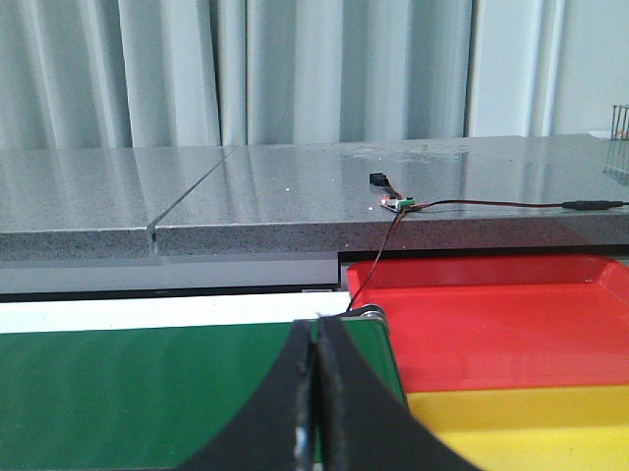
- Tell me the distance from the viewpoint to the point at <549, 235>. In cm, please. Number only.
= 57.1
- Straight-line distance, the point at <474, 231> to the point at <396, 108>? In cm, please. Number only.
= 68.3
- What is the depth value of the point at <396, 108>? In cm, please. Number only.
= 118.8
